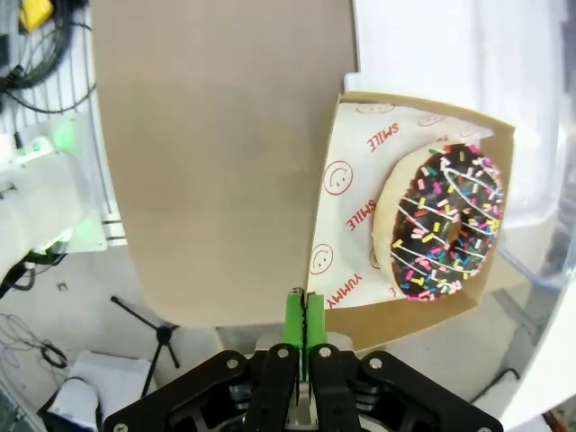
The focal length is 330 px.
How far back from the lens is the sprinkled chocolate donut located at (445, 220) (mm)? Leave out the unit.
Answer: 155
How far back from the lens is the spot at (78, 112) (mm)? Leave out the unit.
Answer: 419
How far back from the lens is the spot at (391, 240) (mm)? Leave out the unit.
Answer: 158
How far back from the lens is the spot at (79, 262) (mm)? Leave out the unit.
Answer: 1316
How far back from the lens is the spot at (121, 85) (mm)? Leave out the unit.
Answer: 285
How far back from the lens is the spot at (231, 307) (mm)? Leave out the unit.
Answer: 400
